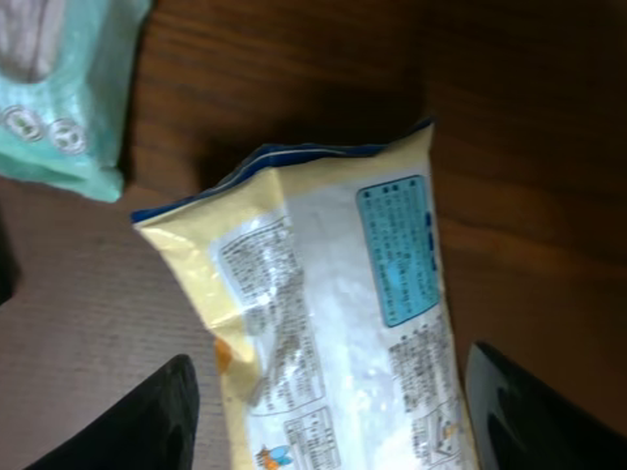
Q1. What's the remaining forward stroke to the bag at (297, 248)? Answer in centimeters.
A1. 7.9

